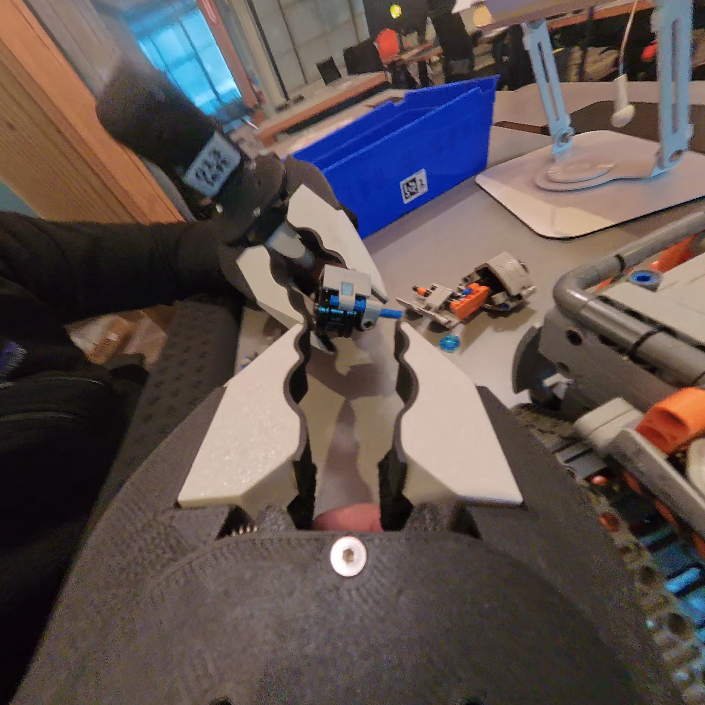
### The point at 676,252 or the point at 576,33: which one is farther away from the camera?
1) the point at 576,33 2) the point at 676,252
1) the point at 576,33

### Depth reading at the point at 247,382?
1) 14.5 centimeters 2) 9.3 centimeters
2) 9.3 centimeters

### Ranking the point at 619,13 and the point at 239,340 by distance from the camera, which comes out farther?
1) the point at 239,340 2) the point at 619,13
2) the point at 619,13

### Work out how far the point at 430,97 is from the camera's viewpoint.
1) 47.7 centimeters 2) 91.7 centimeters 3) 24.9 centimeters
1) 47.7 centimeters

